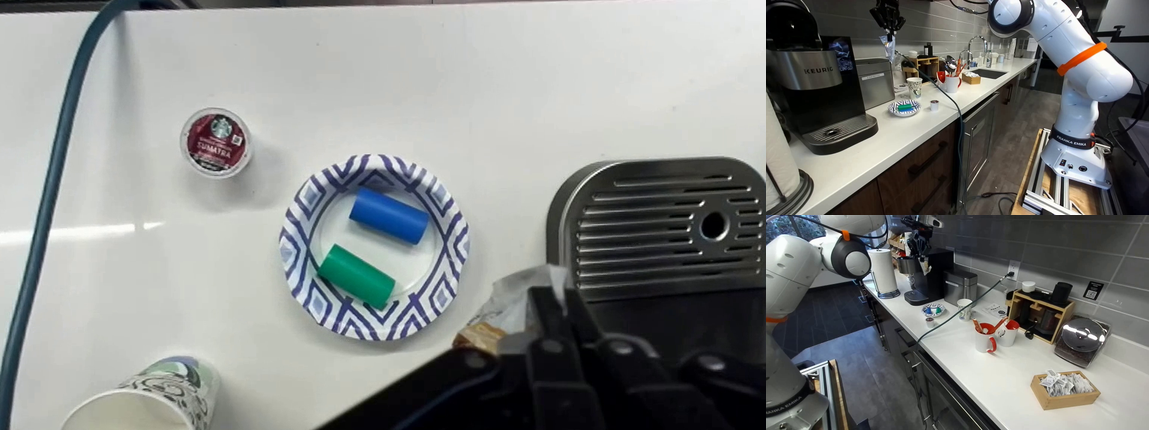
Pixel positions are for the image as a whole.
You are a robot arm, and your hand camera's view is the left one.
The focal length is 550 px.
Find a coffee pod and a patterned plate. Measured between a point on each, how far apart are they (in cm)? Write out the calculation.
Coffee pod: pixel (217, 142), depth ~ 39.9 cm
Patterned plate: pixel (449, 296), depth ~ 45.6 cm
Gap in the image plane ~ 20.4 cm
Depth gap = 45.6 - 39.9 = 5.7 cm
Distance = sqrt(gap in the image plane**2 + depth gap**2) = sqrt(20.4**2 + 5.7**2) = 21.2 cm
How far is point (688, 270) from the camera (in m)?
0.483
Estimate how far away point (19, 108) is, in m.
0.416
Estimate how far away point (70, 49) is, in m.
0.414
